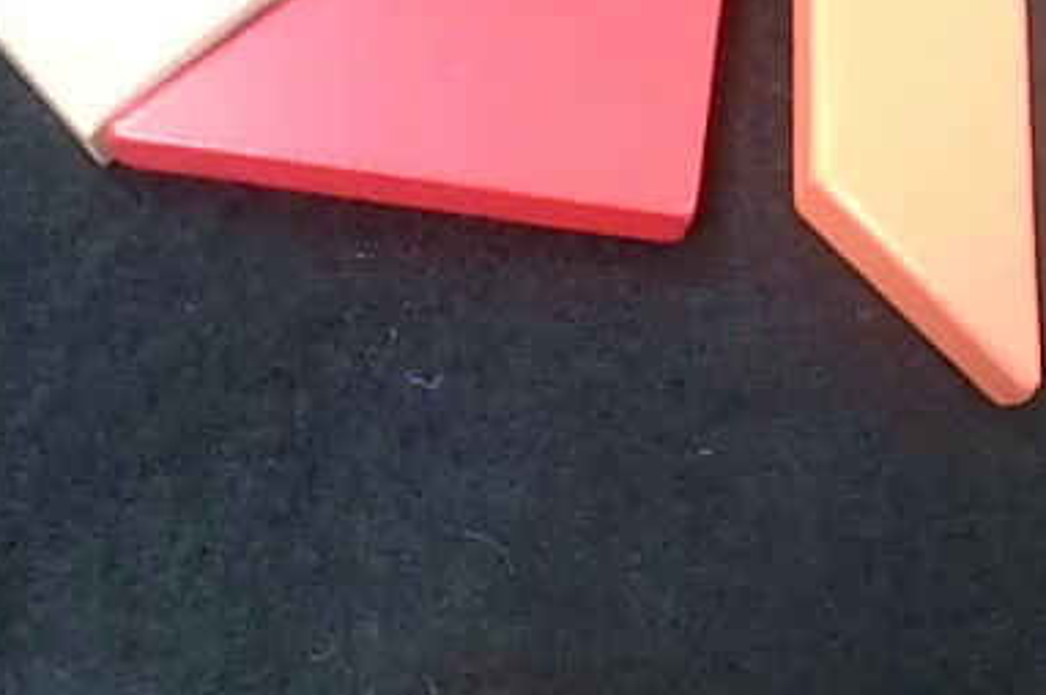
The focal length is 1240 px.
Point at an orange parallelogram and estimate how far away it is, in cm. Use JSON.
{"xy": [910, 116], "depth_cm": 14.7}
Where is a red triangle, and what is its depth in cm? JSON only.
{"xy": [521, 50], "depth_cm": 15.2}
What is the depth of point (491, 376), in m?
0.148
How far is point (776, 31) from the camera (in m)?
0.153
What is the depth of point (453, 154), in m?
0.150
